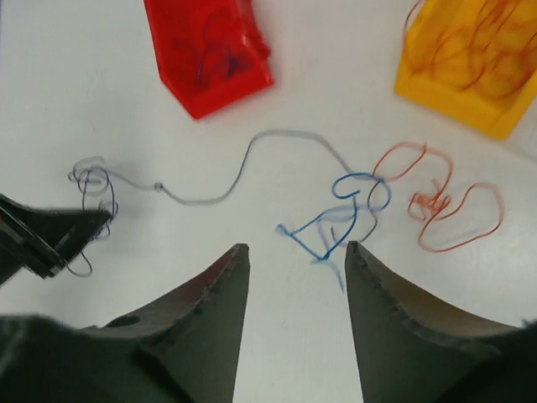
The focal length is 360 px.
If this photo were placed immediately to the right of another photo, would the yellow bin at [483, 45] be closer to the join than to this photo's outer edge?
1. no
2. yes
1
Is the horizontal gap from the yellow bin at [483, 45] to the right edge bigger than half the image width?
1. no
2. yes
1
